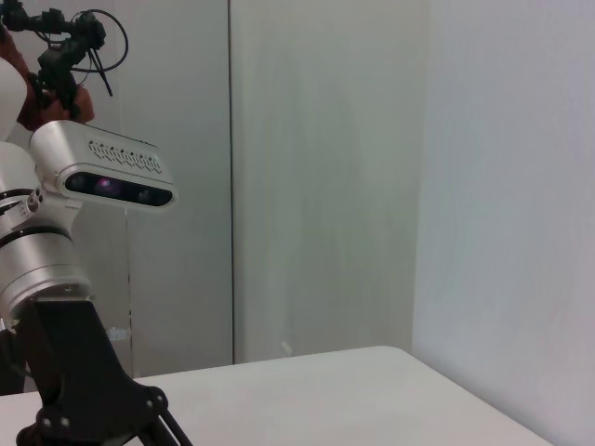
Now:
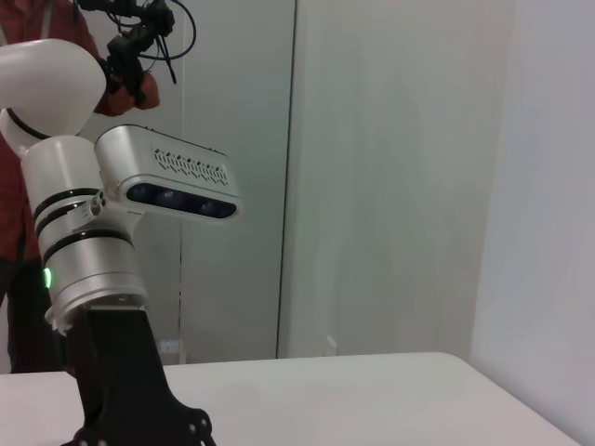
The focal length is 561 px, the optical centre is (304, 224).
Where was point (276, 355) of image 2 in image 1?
[233, 362]
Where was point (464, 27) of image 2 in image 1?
[388, 33]
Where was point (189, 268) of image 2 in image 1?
[137, 285]
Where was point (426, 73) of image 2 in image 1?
[356, 78]
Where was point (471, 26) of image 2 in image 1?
[395, 31]
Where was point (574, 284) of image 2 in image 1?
[496, 270]
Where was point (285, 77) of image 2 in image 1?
[223, 87]
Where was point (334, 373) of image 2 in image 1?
[281, 374]
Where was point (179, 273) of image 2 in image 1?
[128, 290]
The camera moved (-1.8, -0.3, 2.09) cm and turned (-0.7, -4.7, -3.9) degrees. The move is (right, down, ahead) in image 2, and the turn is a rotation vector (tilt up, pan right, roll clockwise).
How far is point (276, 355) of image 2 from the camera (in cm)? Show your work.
In image 1: (233, 362)
Lens distortion: small
Corrected for the turn = (233, 362) rotated by (0.7, 4.7, 3.9) degrees = (271, 350)
Disparity in x = 271 − 276 = -5 px, too small to triangulate
Depth ≈ 188.4 cm
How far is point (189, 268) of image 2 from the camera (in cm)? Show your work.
In image 1: (137, 285)
Lens distortion: small
Corrected for the turn = (137, 285) rotated by (0.7, 4.7, 3.9) degrees = (183, 267)
Disparity in x = 183 − 189 = -6 px, too small to triangulate
Depth ≈ 177.1 cm
